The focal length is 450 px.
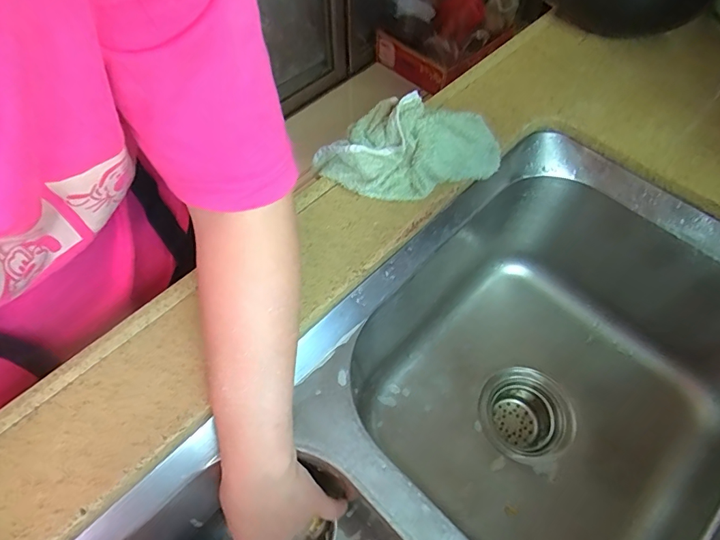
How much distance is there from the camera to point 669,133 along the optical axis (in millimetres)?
459

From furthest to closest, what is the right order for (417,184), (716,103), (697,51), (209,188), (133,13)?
(697,51) → (716,103) → (417,184) → (209,188) → (133,13)

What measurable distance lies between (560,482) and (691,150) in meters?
0.367

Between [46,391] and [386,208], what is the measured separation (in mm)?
298

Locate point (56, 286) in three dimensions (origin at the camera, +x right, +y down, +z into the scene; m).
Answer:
(-0.256, 0.014, 0.381)

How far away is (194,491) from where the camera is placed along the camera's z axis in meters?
0.362

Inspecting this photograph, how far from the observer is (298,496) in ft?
1.110

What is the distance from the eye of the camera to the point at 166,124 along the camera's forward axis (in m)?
0.221

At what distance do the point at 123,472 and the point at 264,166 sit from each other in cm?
22.0

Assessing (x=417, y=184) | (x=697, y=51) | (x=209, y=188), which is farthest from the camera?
(x=697, y=51)

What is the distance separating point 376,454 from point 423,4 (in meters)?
1.705

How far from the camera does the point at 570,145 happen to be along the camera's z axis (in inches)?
19.16

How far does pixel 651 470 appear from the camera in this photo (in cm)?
47.8

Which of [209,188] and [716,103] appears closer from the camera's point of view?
[209,188]

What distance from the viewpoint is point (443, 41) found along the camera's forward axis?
1646 millimetres

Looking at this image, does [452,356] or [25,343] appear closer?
[25,343]

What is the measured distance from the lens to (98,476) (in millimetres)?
294

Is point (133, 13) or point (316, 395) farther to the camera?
point (316, 395)

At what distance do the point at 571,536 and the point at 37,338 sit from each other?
1.743ft

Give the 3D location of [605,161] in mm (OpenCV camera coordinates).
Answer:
(257, -114, 473)

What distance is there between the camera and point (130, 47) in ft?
0.633

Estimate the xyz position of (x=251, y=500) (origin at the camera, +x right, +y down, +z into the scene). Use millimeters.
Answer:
(-75, 160, 314)

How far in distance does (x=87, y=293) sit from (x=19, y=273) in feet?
0.586
